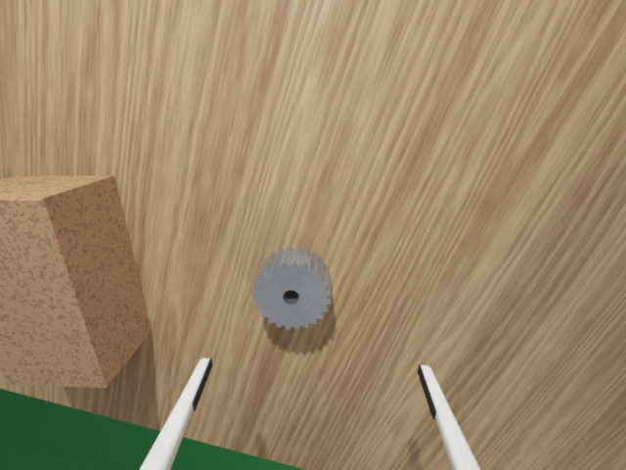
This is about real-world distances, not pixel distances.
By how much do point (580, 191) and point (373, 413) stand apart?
21.3 centimetres

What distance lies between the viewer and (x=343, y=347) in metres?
0.235

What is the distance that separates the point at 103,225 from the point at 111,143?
4.8 centimetres

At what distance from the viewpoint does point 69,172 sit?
195 mm

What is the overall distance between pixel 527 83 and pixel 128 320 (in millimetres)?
271

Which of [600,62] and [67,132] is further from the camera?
[67,132]

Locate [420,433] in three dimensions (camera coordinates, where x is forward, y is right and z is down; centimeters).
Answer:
(26.4, 8.8, 16.4)

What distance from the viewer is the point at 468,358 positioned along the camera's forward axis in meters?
0.233

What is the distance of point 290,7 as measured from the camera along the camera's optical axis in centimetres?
15.8

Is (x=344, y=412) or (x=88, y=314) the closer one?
(x=88, y=314)

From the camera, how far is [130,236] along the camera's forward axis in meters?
0.209

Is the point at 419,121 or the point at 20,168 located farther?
the point at 20,168

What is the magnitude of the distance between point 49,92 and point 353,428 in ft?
1.026

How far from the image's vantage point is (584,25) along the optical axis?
0.510 feet

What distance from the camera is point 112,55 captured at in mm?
170

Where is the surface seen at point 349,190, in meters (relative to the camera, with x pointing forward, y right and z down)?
(0.191, 0.022, -0.027)

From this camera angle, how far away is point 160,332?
0.237 m
